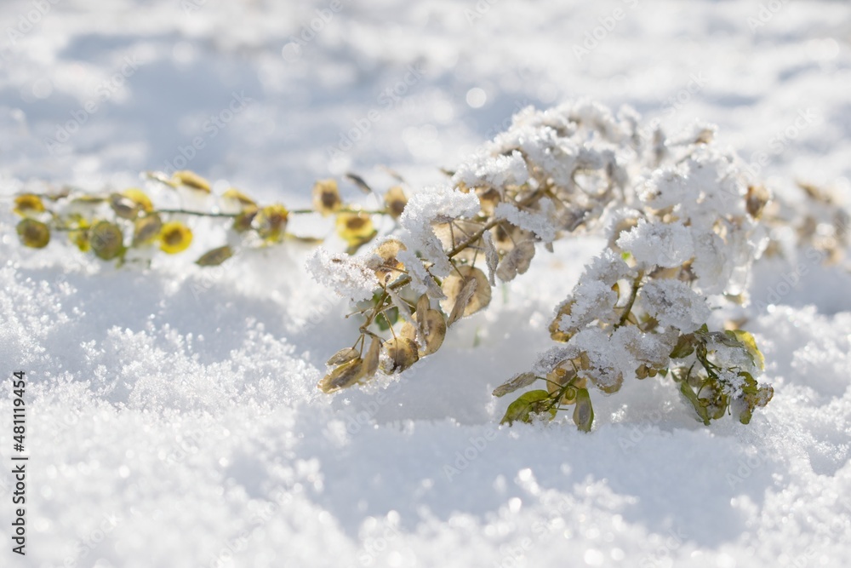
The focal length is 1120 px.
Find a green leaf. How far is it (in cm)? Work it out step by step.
Location: (528, 407)
Edge pixels: (499, 421), (551, 398)
Apparent span = √((551 − 499)² + (421 − 398)²) = 57 px
True span ≈ 1.4 cm
Depth = focal length × true span ÷ apparent span = 1120 × 1.4 ÷ 57 = 27.5 cm
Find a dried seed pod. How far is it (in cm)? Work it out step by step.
Location: (465, 293)
Edge pixels: (447, 324), (478, 269)
Apparent span = √((478 − 447)² + (324 − 269)²) = 63 px
True span ≈ 1.8 cm
Depth = focal length × true span ÷ apparent span = 1120 × 1.8 ÷ 63 = 32.0 cm
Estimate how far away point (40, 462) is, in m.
0.261
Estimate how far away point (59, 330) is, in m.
0.326
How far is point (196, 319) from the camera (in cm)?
34.8
